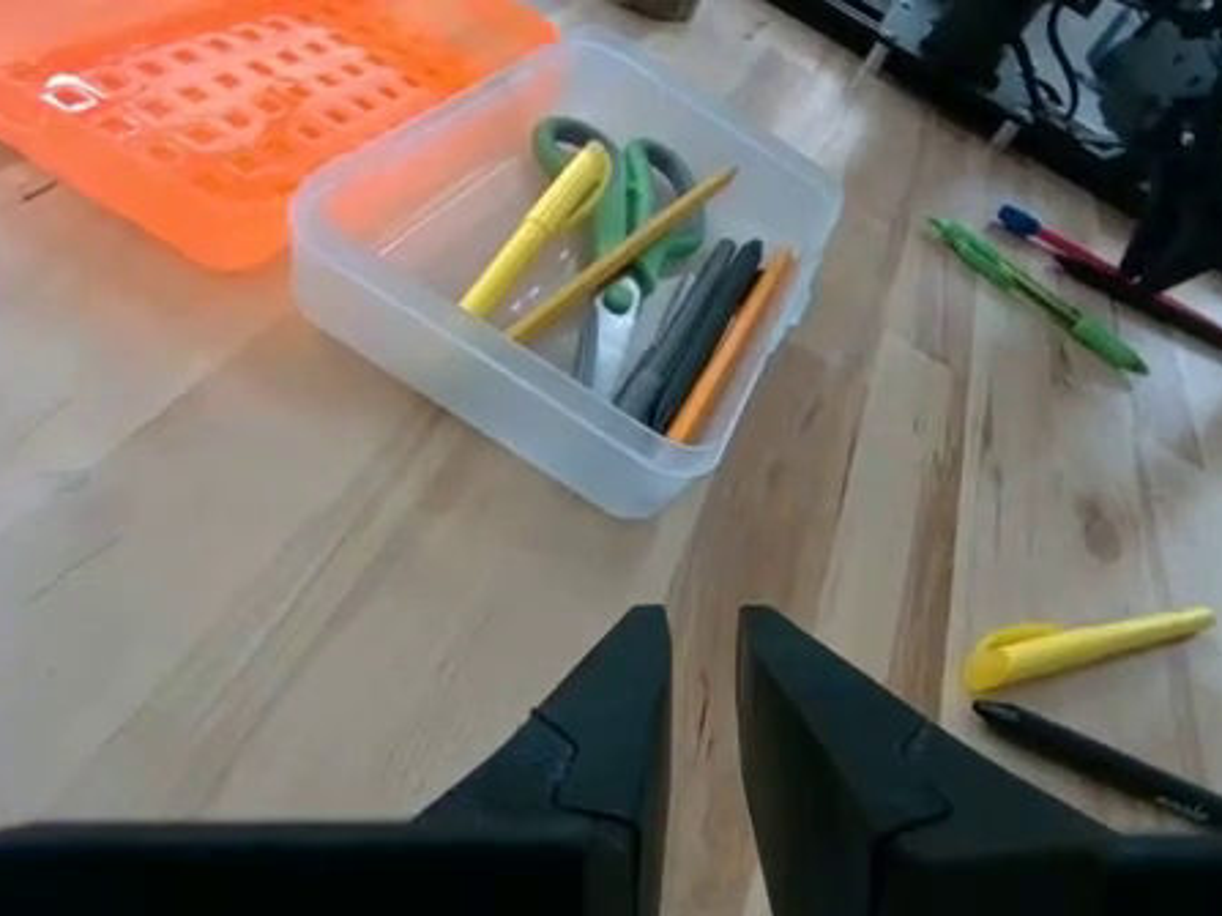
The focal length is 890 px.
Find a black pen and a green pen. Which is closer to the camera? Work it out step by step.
Black pen: at (1029, 728), depth ≈ 25.9 cm
Green pen: at (974, 250), depth ≈ 47.9 cm
Comparison: 25.9 < 47.9
Closer: black pen
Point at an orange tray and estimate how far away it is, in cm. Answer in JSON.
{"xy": [179, 105], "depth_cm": 29.0}
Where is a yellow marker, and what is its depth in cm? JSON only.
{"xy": [1029, 652], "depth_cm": 27.5}
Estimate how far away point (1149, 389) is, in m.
0.462
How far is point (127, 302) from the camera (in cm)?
23.6
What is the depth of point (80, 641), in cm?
17.7
